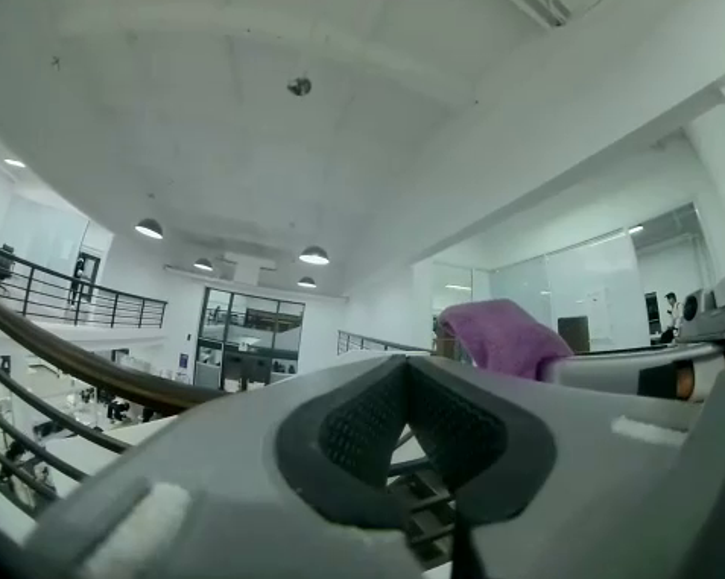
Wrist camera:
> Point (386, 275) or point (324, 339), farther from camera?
point (324, 339)
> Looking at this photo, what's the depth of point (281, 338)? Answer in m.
7.65
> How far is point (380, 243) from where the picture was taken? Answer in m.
4.19
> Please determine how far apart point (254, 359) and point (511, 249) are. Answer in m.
7.81
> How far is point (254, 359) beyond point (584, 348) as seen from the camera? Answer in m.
6.47
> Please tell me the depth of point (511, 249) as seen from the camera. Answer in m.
3.42
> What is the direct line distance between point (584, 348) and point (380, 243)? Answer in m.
3.61
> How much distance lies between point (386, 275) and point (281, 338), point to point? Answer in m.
4.97
